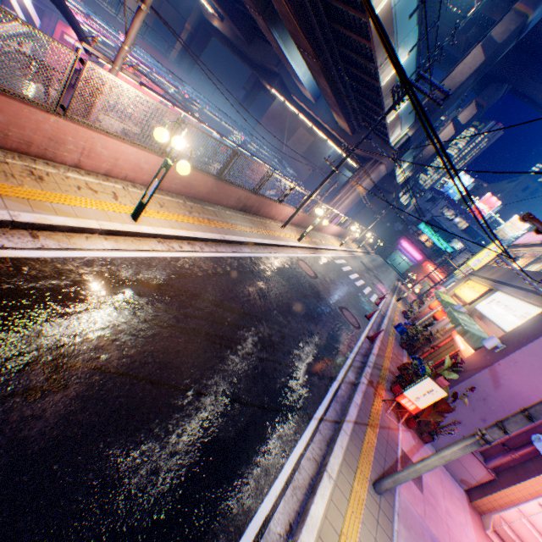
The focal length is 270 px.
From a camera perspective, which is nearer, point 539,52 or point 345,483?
point 345,483

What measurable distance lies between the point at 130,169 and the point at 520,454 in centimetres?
1319

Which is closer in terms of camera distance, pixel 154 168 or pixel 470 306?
pixel 154 168

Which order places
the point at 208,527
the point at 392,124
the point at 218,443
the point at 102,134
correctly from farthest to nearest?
the point at 392,124
the point at 102,134
the point at 218,443
the point at 208,527

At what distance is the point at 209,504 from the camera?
3.54 meters

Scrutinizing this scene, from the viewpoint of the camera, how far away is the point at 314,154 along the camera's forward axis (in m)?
38.4

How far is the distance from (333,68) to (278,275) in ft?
48.6

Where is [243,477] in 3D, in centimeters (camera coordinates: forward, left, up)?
(410, 42, -312)

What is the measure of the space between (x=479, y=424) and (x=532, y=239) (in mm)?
13551

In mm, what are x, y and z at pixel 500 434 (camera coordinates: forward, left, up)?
(4531, -3844, -2740)

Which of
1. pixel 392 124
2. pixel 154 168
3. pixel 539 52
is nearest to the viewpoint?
pixel 154 168

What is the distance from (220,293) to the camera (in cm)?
712

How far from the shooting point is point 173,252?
6953 millimetres

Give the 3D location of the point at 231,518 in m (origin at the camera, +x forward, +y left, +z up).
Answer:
(3.60, 0.52, -3.29)

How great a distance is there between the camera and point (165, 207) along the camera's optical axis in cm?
789

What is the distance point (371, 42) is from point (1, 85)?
14.8m

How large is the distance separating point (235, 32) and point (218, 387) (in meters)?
40.1

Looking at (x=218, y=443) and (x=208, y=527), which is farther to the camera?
(x=218, y=443)

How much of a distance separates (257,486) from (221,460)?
0.72m

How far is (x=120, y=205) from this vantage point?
255 inches

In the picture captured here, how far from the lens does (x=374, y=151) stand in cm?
2541

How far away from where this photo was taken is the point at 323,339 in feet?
31.0

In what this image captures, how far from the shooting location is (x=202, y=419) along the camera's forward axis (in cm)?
430
